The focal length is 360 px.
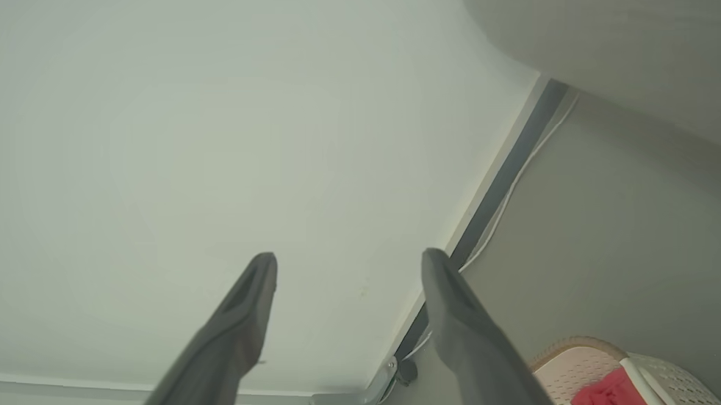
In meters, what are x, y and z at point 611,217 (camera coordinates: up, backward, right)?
(-0.022, -0.545, 0.370)

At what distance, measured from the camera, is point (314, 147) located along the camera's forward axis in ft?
2.099

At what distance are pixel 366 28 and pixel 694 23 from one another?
1.491 ft

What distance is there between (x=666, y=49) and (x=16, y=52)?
70.4 centimetres

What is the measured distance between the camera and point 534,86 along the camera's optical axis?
666mm

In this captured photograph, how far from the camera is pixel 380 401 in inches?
40.75

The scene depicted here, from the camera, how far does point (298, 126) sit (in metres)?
0.614

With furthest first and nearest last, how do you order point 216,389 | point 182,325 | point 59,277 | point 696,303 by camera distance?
point 182,325 → point 59,277 → point 696,303 → point 216,389

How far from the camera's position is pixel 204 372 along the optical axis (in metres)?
0.066

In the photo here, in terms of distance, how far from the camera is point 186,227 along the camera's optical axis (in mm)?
664

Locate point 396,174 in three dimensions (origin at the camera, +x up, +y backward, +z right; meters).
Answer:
(0.054, -0.702, 0.067)

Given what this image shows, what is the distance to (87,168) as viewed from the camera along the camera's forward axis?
0.572 metres

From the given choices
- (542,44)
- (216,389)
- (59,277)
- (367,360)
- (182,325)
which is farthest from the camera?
(367,360)

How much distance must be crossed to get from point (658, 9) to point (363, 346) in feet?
2.999

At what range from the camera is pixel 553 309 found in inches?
23.57

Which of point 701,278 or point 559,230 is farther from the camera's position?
point 559,230

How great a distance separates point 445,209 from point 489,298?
20.4 cm

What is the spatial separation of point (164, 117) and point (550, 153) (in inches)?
26.23

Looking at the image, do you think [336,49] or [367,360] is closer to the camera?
[336,49]

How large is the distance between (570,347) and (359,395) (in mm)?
777

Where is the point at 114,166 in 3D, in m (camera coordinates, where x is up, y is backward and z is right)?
(0.061, -0.580, -0.406)

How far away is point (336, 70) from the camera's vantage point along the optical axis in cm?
58.4
